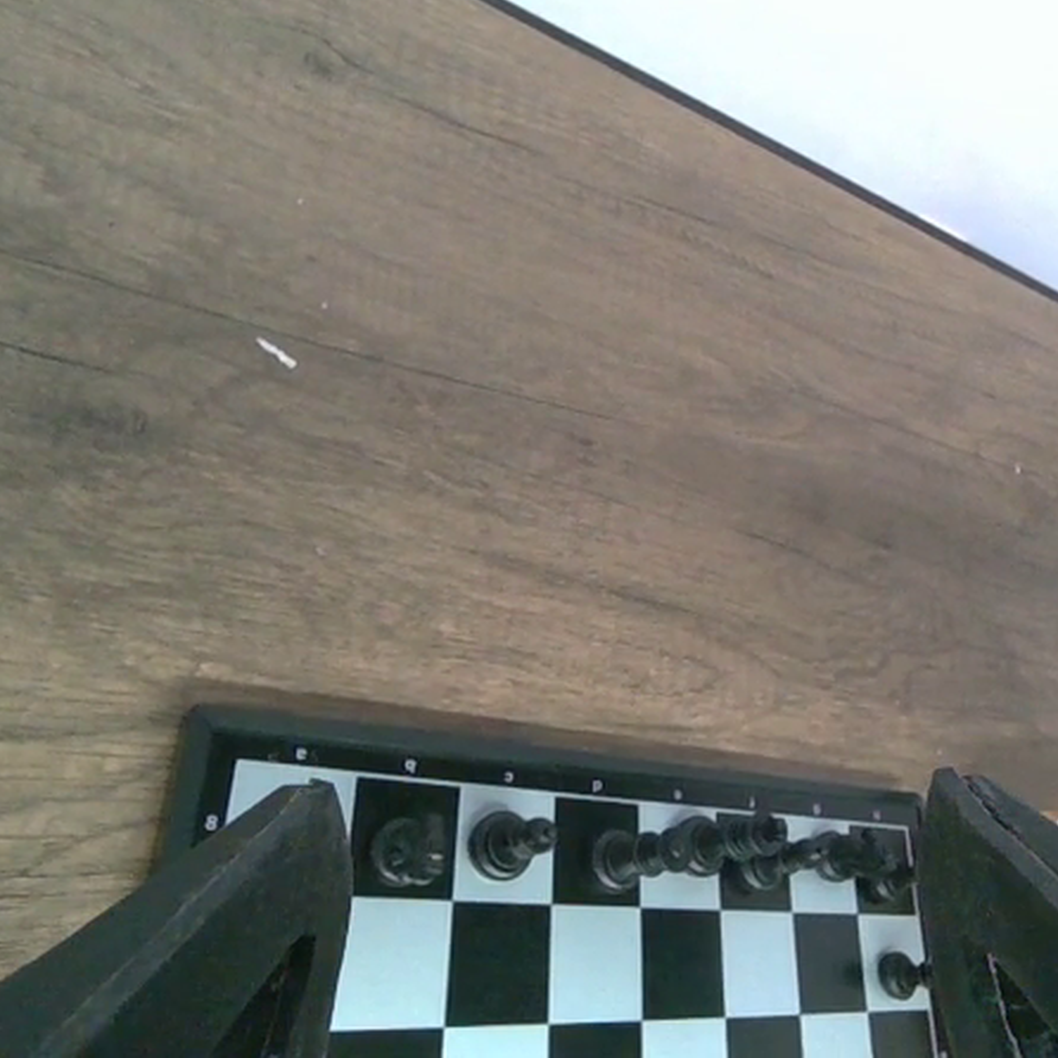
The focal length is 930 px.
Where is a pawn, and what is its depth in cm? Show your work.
Pixel: (504, 843)
Endpoints: (478, 866), (534, 819)
Span in the image = sqrt((534 - 478)**2 + (866 - 819)**2) = 73 px
Physical span ~ 2.2 cm
Depth = focal length * physical span / span in the image = 930 * 2.2 / 73 = 28.0 cm
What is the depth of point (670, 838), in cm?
29.0
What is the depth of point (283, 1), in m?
0.387
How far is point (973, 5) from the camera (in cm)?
51.2
